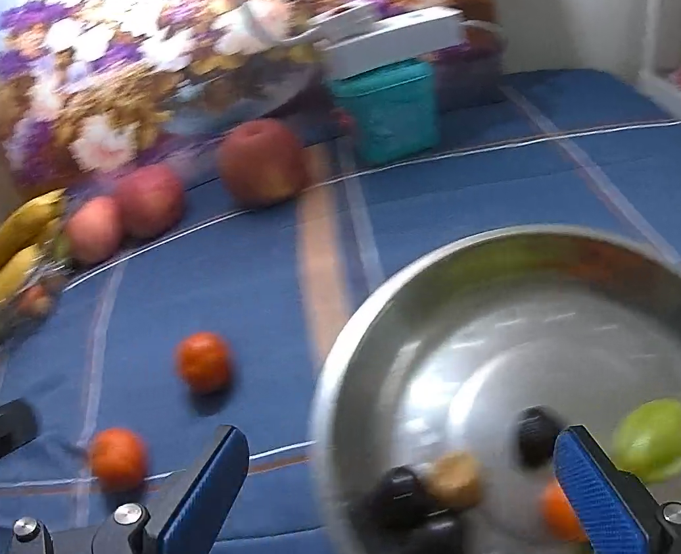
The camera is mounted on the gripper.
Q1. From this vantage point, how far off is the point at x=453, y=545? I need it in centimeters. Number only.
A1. 13.4

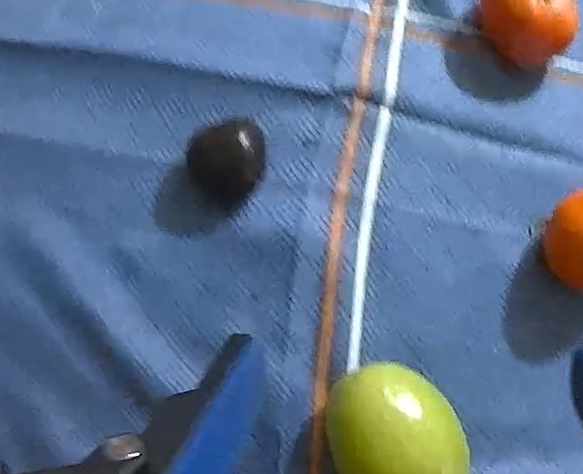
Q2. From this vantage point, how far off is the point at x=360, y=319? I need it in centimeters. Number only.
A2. 16.9

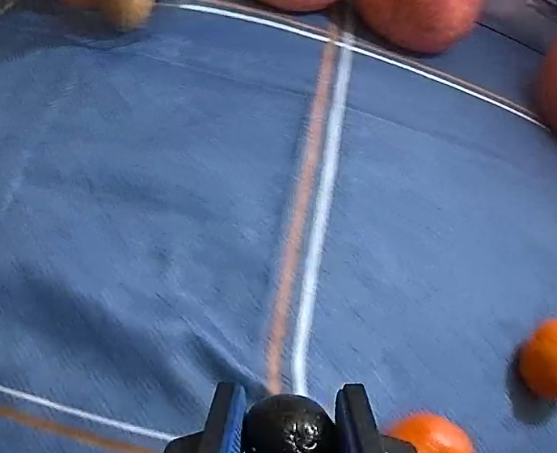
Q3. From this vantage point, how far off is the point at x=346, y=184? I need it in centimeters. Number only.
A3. 22.7

